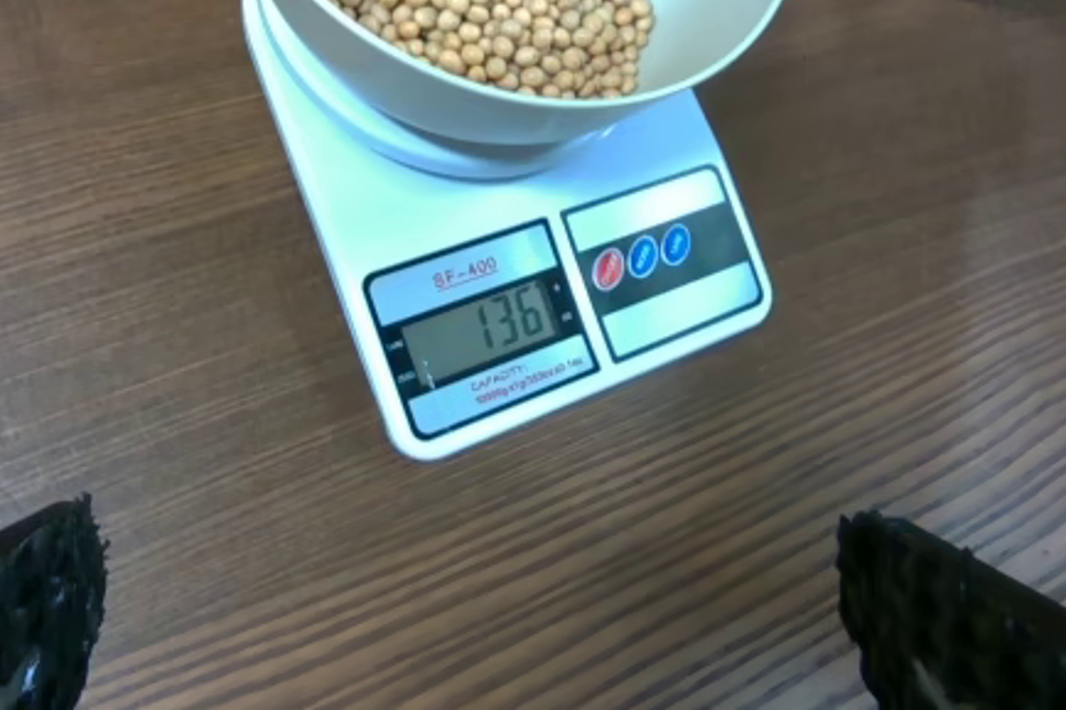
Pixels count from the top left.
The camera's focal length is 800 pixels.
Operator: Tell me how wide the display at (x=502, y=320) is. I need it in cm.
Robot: Maybe 2.0 cm.
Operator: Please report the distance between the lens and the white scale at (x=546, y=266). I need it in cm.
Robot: It's about 26.8 cm away.
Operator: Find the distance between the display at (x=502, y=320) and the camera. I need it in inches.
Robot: About 10.2 in from the camera.
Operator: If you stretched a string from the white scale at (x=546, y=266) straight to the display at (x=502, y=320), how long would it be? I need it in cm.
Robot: I get 2.4 cm.
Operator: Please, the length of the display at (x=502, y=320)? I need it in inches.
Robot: Looks like 1.9 in.
